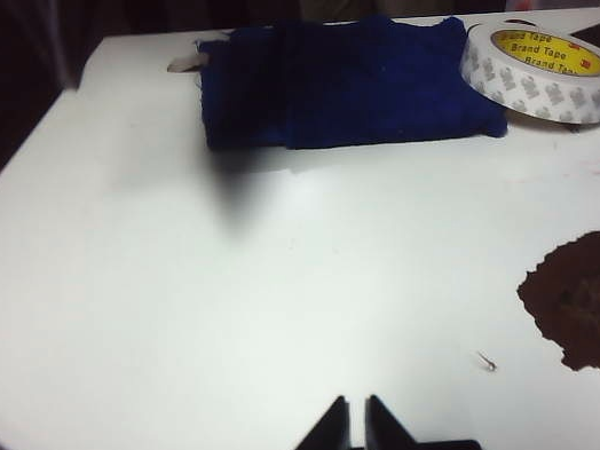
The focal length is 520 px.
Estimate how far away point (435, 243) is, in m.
0.271
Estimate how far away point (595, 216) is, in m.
0.282
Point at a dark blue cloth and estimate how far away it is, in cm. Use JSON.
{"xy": [376, 79], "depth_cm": 38.7}
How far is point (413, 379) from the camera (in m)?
0.215
